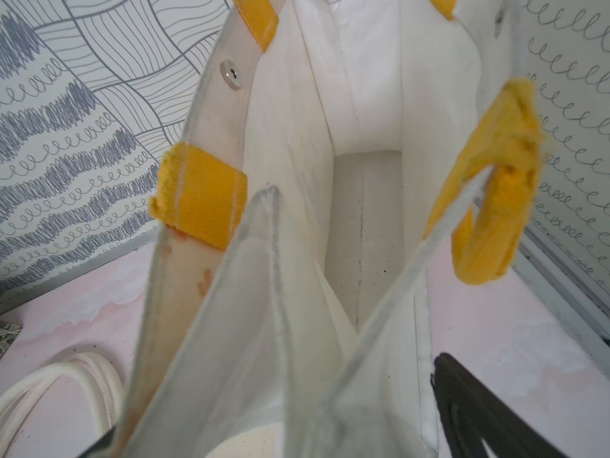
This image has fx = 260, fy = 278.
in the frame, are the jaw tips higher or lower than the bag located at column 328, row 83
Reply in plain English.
In the frame, the jaw tips appear lower than the bag located at column 328, row 83.
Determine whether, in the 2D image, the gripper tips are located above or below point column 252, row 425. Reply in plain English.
The gripper tips appear above point column 252, row 425 in the 2D image.
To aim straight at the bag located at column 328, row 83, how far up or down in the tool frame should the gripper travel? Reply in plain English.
To line the gripper up with the bag in its own frame, it must move 0.091 meters up.
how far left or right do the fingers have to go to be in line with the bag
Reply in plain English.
The left/right gap between the gripper fingers and the bag measures 0.013 meters right.
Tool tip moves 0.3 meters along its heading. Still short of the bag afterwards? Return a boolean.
False
